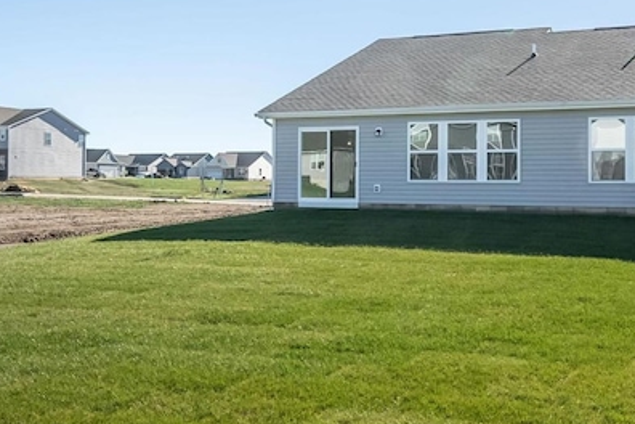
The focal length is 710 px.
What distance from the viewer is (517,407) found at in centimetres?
438

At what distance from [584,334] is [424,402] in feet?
7.46

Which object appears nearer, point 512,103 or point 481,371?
point 481,371

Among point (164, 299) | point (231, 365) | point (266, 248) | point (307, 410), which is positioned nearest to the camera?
point (307, 410)

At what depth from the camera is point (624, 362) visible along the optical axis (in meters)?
5.25

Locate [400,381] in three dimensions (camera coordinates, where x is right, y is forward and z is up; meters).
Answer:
(0.58, 4.94, -1.18)

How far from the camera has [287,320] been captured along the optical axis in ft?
22.6

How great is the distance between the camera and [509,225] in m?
14.1

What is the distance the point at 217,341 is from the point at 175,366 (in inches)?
29.8

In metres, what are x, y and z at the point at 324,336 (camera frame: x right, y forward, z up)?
(0.07, 6.20, -1.08)

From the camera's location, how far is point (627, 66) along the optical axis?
16.4m

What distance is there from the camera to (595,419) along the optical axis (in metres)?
4.12

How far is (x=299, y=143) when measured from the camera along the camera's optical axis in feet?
61.8

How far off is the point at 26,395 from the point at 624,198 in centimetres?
1370

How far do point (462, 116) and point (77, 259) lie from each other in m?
9.51

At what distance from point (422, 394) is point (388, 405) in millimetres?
307

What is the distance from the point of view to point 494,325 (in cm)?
647

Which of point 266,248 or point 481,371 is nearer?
point 481,371

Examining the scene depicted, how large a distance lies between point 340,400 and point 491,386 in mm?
1060

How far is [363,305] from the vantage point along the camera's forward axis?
7.45 meters

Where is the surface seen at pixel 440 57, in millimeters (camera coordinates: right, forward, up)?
(3537, 20008, 4461)

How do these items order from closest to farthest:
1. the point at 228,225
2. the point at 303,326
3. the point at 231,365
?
the point at 231,365 < the point at 303,326 < the point at 228,225

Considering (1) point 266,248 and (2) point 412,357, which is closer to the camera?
(2) point 412,357
